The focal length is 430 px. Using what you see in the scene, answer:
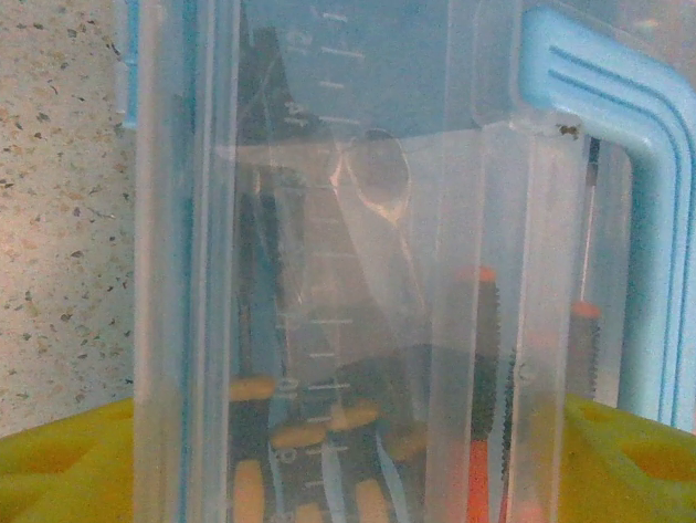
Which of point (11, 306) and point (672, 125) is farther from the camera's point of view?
point (11, 306)

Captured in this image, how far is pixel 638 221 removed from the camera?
96mm

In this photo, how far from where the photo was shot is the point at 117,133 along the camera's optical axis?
6.21 inches

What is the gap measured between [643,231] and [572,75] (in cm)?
3.9

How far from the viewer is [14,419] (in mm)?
148

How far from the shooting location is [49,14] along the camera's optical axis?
146 millimetres

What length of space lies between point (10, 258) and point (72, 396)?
0.176 feet

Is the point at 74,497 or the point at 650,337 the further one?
the point at 650,337

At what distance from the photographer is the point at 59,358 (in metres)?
0.153

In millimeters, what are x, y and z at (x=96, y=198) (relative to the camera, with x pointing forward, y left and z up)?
(156, 92, 23)

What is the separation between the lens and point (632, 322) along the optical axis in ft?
0.311

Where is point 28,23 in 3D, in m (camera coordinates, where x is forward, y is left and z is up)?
(0.143, 0.108, 0.080)

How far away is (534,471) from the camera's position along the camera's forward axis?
81 millimetres

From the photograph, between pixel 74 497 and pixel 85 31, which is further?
pixel 85 31

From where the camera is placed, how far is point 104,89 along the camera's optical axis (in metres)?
0.155

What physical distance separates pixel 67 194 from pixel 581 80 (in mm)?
161

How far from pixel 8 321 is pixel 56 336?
0.015 m

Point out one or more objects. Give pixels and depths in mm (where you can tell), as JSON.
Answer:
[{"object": "tool kit", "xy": [357, 217]}, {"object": "blue handle", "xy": [644, 161], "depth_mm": 94}]
